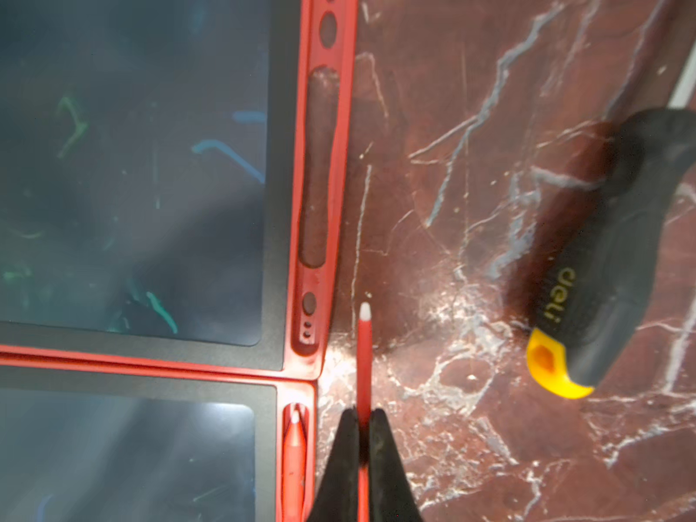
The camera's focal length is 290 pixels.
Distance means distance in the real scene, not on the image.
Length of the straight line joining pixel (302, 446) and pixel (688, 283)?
About 16 cm.
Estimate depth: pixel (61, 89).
About 9 cm.
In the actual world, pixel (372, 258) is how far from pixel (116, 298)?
About 9 cm.
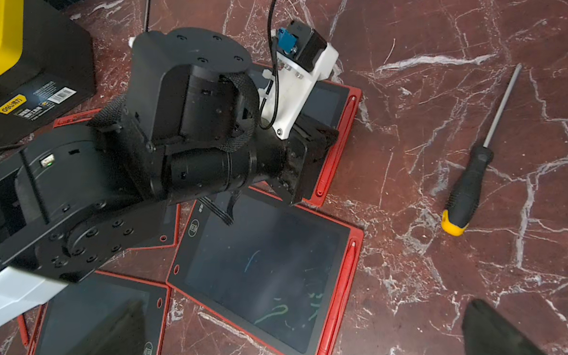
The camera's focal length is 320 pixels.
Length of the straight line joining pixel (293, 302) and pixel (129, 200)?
About 23 cm.
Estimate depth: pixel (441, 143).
About 34 cm.
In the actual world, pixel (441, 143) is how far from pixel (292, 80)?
About 19 cm.
